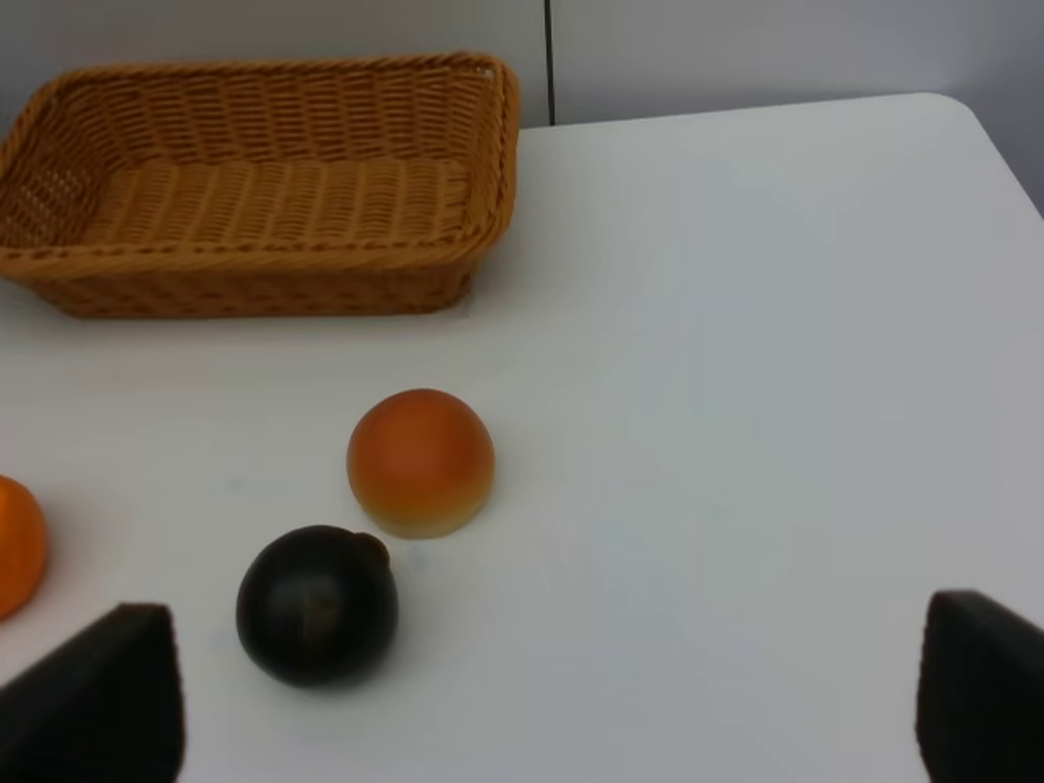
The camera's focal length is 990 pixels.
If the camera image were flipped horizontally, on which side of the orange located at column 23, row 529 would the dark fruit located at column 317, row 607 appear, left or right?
left
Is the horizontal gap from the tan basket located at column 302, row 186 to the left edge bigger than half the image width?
no
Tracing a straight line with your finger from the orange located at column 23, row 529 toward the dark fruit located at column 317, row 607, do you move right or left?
right
